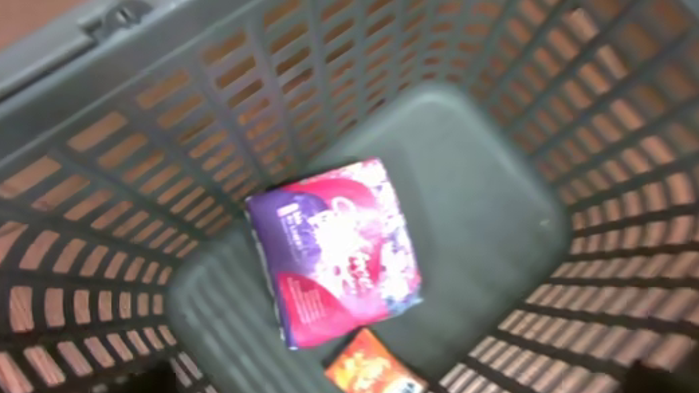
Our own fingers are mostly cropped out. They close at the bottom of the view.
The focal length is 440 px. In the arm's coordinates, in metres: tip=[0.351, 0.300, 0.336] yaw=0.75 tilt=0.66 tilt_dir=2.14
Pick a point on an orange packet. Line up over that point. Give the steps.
Orange packet: at (368, 373)
Where the gripper would land: (343, 331)
Offset right in the image ≈ 0.023 m
Offset up in the image ≈ -0.035 m
Image right, in the arm's axes = (cos(yaw), sin(yaw)) = (cos(0.75), sin(0.75)) = (0.732, 0.682)
Image up, in the arm's axes = (-sin(yaw), cos(yaw)) = (-0.682, 0.732)
Move = offset right × image right + offset up × image up = 0.023 × (0.732, 0.682) + (-0.035) × (-0.682, 0.732) = (0.041, -0.010) m
Target = tip + move = (0.351, 0.300) + (0.041, -0.010) = (0.392, 0.290) m
Length of the move = √(0.041² + (-0.010)²) = 0.042 m
Lined up already (within 0.02 m)? 0.042 ≥ 0.02, so no
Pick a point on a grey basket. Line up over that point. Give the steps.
Grey basket: at (173, 101)
Where the gripper would land: (343, 331)
Offset right in the image ≈ -0.097 m
Offset up in the image ≈ 0.122 m
Image right, in the arm's axes = (cos(yaw), sin(yaw)) = (cos(0.75), sin(0.75)) = (0.732, 0.682)
Image up, in the arm's axes = (-sin(yaw), cos(yaw)) = (-0.682, 0.732)
Move = offset right × image right + offset up × image up = -0.097 × (0.732, 0.682) + 0.122 × (-0.682, 0.732) = (-0.154, 0.023) m
Target = tip + move = (0.351, 0.300) + (-0.154, 0.023) = (0.197, 0.323) m
Length of the move = √((-0.154)² + 0.023²) = 0.156 m
Lined up already (within 0.02 m)? 0.156 ≥ 0.02, so no
